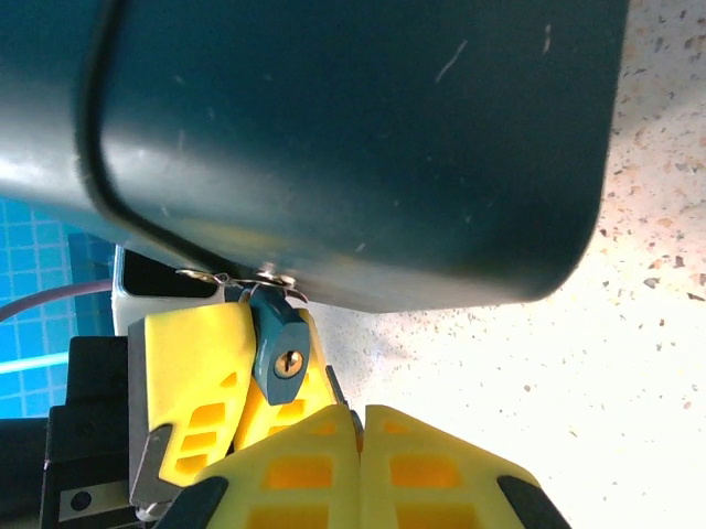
1. What's the camera's distance to the speckled table @ (618, 364)? Reply in plain English.
From where the picture was taken, the speckled table @ (618, 364) is about 13.7 centimeters away.
2. Going by depth from the camera, is the tin @ (331, 142) the nearer one relative to the spot at (412, 435)? Yes or no?
yes
3. Is the spot at (441, 119) more in the foreground than the teal padlock @ (275, 342)? Yes or no?
yes
4. If you measured straight from the speckled table @ (618, 364) to the tin @ (331, 142) with a ruler, what would you get? Reply in plain English.
The direct distance between the speckled table @ (618, 364) and the tin @ (331, 142) works out to 12.8 centimeters.
5. Q: distance between the teal padlock @ (275, 342) and the spot at (252, 414)? Reply in plain English.
The teal padlock @ (275, 342) and the spot at (252, 414) sit about 3.0 centimeters from each other.
6. Roughly how far is the spot at (170, 341) from the spot at (83, 252) in the actual scene? Reply in plain English.
From the spot at (170, 341) to the spot at (83, 252) it is 68.3 centimeters.
